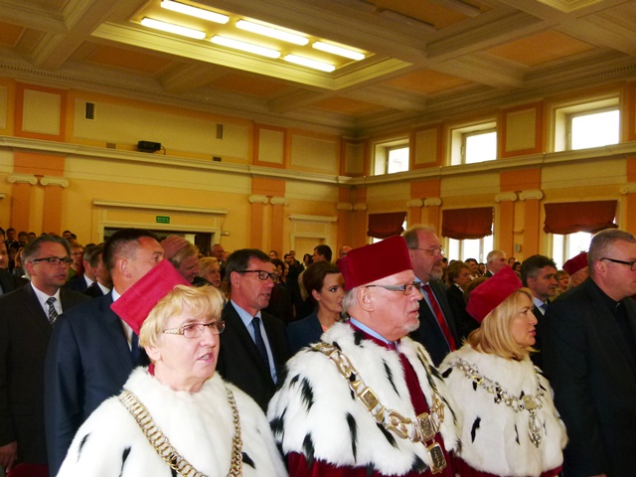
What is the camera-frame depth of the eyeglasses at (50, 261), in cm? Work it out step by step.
Edges: (29, 260), (72, 260)
Actual size across the view ≈ 18.4 cm
Apparent size = 72 - 29 = 43 px
Focal length ≈ 590 px
Distance = focal length × actual size / apparent size = 590 × 18.4 / 43 = 252.5 cm
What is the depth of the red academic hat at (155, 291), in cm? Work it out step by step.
Edges: (123, 321), (176, 270)
Actual size across the view ≈ 18.3 cm
Apparent size = √((176 - 123)² + (321 - 270)²) = 74 px
Distance = focal length × actual size / apparent size = 590 × 18.3 / 74 = 145.9 cm
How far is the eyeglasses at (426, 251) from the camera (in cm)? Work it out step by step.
Edges: (411, 251), (442, 249)
Actual size across the view ≈ 13.4 cm
Apparent size = √((442 - 411)² + (251 - 249)²) = 31 px
Distance = focal length × actual size / apparent size = 590 × 13.4 / 31 = 255.0 cm
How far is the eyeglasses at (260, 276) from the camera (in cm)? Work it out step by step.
Edges: (238, 271), (277, 278)
Actual size across the view ≈ 15.8 cm
Apparent size = √((277 - 238)² + (278 - 271)²) = 40 px
Distance = focal length × actual size / apparent size = 590 × 15.8 / 40 = 233.1 cm
